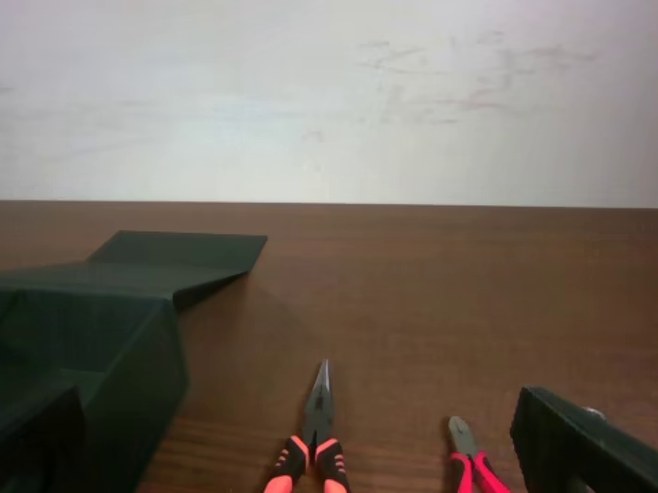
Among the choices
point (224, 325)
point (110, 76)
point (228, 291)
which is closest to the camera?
point (224, 325)

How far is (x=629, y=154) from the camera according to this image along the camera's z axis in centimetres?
57.5

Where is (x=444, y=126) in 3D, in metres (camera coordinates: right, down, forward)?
(0.147, -0.154, 0.580)

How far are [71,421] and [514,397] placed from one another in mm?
307

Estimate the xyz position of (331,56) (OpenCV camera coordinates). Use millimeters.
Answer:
(2, -235, 550)

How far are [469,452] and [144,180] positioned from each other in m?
0.571

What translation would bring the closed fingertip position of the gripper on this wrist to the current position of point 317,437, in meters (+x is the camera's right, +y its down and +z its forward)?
(-0.001, 0.085, 0.183)

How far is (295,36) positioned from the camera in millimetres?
542

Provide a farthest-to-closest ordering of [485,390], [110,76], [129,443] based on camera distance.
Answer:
[110,76] > [485,390] > [129,443]

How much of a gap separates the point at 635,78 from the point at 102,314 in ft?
2.011

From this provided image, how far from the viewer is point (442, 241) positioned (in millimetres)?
532

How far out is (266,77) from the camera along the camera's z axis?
1.863ft

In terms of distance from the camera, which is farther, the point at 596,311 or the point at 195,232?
the point at 195,232

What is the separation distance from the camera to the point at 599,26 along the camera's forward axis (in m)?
0.511

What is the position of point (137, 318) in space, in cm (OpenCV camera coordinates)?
(-13.7, 5.2, 30.9)

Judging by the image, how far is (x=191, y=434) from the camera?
295 millimetres

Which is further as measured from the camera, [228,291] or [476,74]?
[476,74]

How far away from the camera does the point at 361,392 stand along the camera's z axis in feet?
1.075

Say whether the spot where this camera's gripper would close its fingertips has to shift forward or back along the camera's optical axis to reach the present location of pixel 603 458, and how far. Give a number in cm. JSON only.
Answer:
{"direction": "back", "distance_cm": 2.3}

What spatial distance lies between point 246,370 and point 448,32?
442 millimetres

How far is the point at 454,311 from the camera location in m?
0.412

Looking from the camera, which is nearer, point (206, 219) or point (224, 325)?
point (224, 325)

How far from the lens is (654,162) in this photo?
57.7 centimetres

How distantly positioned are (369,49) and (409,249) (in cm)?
24.8

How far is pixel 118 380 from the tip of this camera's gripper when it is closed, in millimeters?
190

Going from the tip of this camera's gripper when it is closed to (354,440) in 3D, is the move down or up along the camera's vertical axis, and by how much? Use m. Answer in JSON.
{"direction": "down", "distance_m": 0.092}

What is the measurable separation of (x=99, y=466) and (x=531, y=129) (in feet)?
1.878
